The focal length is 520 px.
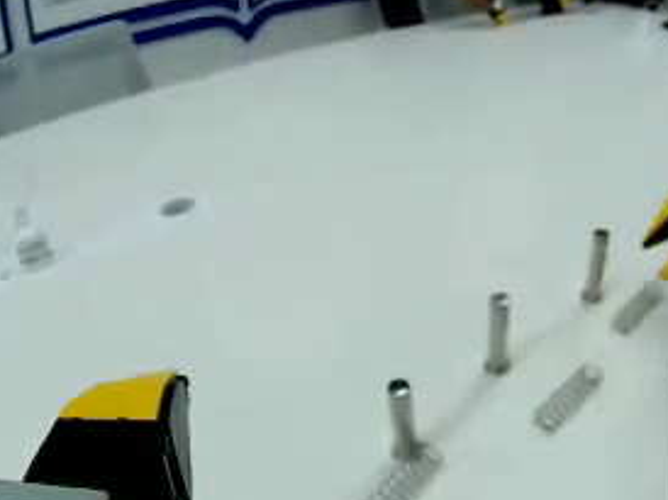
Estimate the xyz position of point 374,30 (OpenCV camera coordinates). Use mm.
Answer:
(199, -1176, 2601)

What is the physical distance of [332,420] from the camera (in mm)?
303

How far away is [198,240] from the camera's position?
494mm

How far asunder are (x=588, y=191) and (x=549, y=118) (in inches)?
8.55

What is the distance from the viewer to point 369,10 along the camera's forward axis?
2.535 metres

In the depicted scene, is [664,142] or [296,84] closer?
[664,142]

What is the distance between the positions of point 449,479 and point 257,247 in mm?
281

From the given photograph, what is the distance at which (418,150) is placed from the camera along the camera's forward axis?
610mm

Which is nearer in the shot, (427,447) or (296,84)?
(427,447)

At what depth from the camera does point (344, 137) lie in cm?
67.4

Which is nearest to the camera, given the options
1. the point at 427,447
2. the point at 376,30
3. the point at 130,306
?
the point at 427,447

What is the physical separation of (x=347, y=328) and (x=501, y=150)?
13.10 inches

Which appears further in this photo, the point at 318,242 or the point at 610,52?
the point at 610,52

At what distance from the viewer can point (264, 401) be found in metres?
0.322

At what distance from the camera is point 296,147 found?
66.1cm

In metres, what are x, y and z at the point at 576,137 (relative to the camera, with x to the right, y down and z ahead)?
(0.304, -0.134, 0.586)

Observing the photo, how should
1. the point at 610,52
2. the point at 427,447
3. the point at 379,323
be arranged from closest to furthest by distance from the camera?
the point at 427,447 < the point at 379,323 < the point at 610,52

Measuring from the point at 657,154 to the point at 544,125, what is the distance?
0.539 ft

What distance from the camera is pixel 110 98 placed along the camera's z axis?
106.7cm

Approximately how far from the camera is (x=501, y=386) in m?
0.303

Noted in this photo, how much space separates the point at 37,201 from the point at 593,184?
67.8cm

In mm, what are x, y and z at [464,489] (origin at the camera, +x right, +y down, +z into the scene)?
(62, 130, 249)

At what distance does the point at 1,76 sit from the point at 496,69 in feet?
3.327
